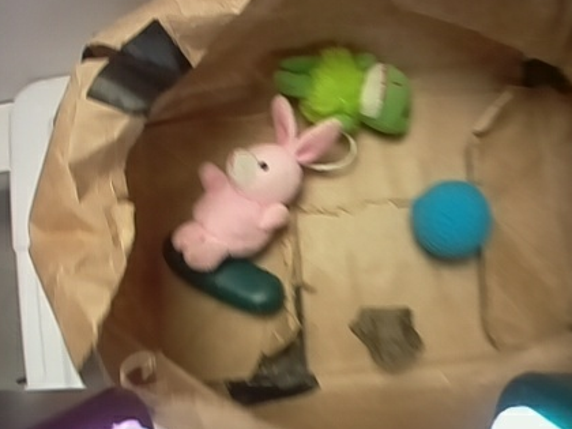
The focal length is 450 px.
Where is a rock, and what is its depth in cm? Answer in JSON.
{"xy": [386, 335], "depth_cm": 23.0}
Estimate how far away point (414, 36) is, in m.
0.24
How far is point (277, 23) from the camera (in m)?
0.23
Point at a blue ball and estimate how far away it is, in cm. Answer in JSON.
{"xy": [450, 221], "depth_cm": 22.1}
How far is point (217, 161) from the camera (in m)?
0.26
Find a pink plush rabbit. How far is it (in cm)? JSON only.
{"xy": [248, 188], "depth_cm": 22.6}
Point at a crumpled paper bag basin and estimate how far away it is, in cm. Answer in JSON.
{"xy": [74, 213], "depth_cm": 16.4}
